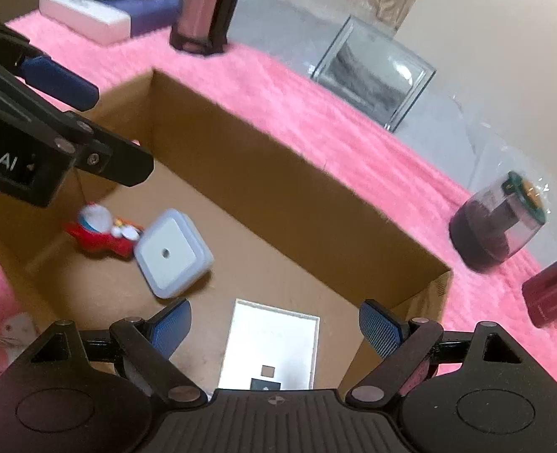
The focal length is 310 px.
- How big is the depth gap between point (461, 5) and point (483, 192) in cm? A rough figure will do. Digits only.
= 29
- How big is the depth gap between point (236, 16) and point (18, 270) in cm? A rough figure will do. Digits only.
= 53
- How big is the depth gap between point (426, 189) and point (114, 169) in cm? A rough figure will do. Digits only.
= 40
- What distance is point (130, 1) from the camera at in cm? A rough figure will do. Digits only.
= 50
